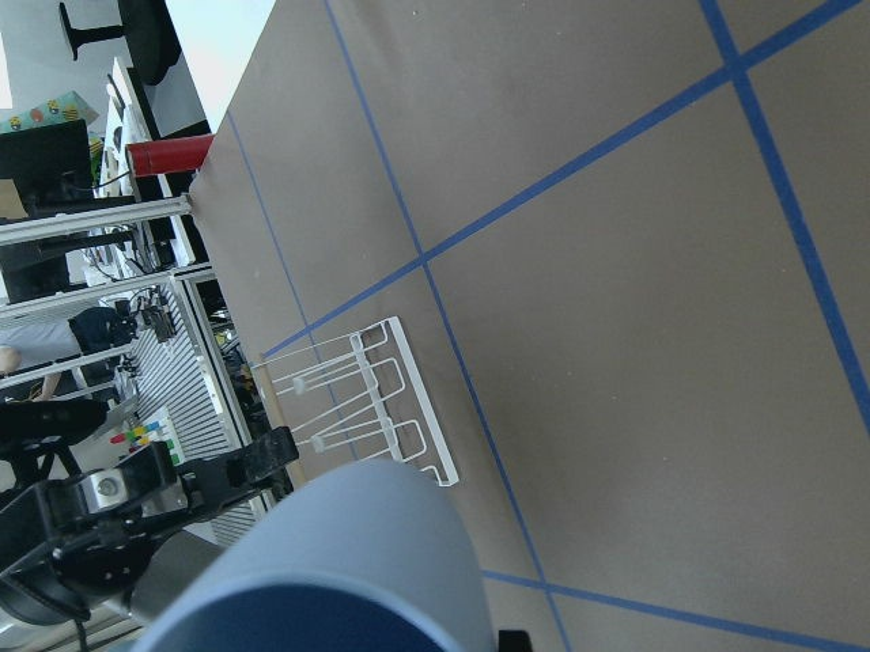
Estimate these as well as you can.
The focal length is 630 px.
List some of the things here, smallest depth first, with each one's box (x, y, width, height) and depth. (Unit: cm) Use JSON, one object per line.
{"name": "white dish rack", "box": [251, 316, 207, 170], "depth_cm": 92.2}
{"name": "red cylinder", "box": [126, 134, 87, 44], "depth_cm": 127.5}

